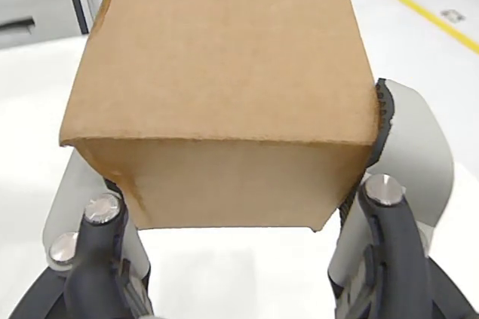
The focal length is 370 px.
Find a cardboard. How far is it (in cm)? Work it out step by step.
Position in the image: (224, 99)
Endpoints: (74, 81), (376, 104)
Size in pixels = sqrt((376 - 74)^2 + (104 - 81)^2) = 303 px
Physical size: about 8.0 cm
Distance = focal length * physical size / size in pixels = 370 * 8.0 / 303 = 9.8 cm
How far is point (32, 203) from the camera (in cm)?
37.5
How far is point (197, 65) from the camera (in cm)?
10.0
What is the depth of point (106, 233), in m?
0.08
